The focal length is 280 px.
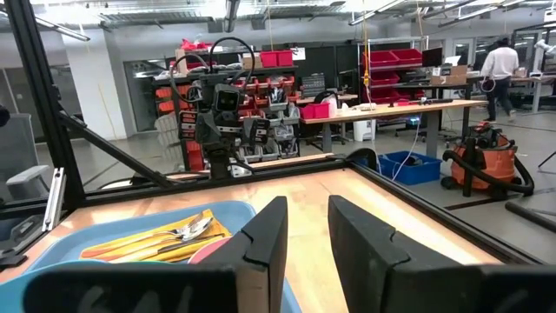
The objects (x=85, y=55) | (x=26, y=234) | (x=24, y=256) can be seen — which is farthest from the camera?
(x=85, y=55)

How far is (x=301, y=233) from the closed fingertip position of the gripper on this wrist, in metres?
0.39

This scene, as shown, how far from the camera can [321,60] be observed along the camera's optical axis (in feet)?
14.44

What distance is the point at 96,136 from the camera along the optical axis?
0.65 m

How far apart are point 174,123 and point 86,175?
6.387 ft

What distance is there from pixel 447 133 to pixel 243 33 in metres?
3.70

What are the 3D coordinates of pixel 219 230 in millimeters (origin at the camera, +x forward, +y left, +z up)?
(492, 105, -128)

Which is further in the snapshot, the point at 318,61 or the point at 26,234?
the point at 318,61

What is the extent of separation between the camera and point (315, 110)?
2.38 metres

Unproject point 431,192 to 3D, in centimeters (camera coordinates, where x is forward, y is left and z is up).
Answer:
(244.4, -133.0, -30.3)

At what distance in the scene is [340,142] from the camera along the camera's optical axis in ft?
13.93

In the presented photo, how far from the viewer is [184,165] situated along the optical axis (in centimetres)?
263.6

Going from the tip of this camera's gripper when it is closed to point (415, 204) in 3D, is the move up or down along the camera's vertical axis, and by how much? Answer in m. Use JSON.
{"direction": "down", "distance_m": 0.070}

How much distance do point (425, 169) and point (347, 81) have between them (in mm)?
2102

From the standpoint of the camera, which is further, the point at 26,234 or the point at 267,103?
the point at 267,103

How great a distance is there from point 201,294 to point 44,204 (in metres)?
0.84

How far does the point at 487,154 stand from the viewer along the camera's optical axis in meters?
2.17

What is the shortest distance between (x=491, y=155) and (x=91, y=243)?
8.511 ft

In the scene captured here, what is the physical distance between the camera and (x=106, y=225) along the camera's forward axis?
518 millimetres

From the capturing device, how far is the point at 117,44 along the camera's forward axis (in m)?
4.89

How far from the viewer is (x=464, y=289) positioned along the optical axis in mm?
38

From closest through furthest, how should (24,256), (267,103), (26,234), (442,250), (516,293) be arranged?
(516,293) < (442,250) < (24,256) < (26,234) < (267,103)

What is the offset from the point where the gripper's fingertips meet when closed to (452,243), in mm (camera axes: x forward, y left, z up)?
(308, -248, -109)

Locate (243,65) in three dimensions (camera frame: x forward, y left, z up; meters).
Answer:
(2.195, 0.279, 0.721)

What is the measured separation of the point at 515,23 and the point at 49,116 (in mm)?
6865

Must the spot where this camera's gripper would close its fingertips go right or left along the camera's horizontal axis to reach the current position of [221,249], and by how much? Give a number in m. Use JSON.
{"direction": "left", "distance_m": 0.024}

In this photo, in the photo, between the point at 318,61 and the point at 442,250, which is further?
the point at 318,61
